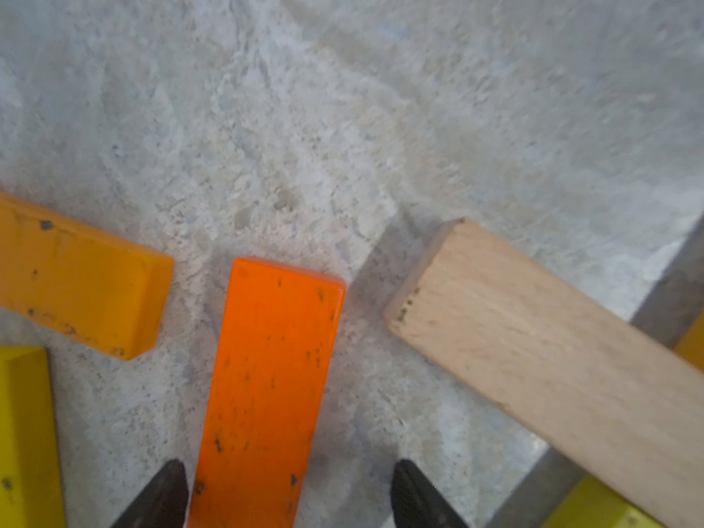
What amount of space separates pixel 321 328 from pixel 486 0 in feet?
0.273

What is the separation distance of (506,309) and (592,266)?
3.0cm

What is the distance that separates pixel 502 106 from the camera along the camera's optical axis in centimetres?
9.3

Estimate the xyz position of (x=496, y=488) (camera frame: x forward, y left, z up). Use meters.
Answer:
(0.098, -0.038, -0.057)

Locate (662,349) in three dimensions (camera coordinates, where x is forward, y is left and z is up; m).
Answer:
(0.082, -0.063, -0.017)

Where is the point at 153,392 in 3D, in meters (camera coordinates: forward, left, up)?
(0.097, 0.063, -0.038)

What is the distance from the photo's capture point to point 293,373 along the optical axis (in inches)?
3.23

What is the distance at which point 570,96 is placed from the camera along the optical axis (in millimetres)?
93

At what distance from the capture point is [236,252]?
0.309 feet

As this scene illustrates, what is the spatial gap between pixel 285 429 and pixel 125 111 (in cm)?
9.6

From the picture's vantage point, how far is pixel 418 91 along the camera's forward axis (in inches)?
3.63

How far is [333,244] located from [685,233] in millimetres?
81

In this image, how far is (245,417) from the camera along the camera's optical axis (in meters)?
0.083

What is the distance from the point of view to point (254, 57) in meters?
0.091

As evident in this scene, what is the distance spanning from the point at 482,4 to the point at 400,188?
0.143 feet

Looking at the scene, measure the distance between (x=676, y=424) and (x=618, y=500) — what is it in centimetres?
2.1

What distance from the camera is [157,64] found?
91 mm

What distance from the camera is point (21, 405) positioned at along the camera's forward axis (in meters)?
0.085
